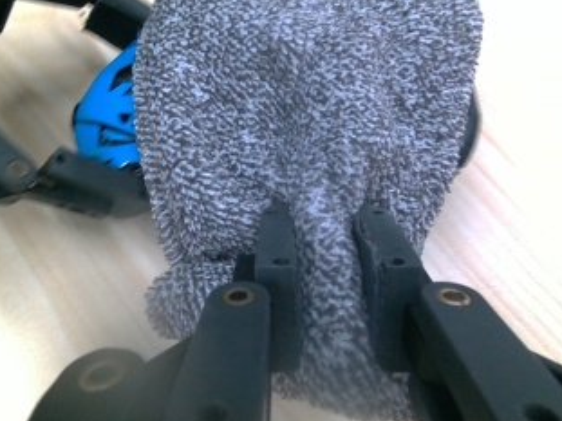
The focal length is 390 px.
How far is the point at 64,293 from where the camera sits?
5.62 inches

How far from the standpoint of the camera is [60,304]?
0.463 feet

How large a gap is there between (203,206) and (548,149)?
0.16m

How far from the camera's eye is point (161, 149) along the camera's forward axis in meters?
0.10

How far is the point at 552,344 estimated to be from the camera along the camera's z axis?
14.0 cm

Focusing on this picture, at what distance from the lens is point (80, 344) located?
0.14 m

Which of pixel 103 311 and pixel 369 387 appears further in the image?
pixel 103 311

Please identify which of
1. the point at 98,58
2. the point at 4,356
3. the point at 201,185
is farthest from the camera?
the point at 98,58

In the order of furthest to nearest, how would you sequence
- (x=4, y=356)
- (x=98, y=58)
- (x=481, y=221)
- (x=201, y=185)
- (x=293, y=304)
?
(x=98, y=58), (x=481, y=221), (x=4, y=356), (x=201, y=185), (x=293, y=304)

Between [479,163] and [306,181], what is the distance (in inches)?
4.14

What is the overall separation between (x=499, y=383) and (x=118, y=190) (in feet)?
0.39

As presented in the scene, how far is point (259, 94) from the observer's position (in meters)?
0.11

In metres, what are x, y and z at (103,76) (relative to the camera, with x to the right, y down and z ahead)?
(-0.071, -0.054, 0.158)

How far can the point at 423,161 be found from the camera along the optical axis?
0.358 feet

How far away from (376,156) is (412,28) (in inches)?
2.11

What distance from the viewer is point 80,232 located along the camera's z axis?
5.98 inches

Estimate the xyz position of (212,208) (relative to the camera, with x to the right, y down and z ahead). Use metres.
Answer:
(-0.017, 0.000, 0.100)

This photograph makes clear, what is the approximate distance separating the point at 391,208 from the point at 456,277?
0.216 feet

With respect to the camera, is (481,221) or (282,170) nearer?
(282,170)

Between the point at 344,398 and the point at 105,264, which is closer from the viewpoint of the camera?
the point at 344,398

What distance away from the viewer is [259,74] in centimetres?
11.4

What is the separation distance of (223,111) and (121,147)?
2.01 inches

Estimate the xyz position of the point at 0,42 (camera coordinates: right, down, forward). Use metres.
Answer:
(-0.133, -0.080, 0.188)
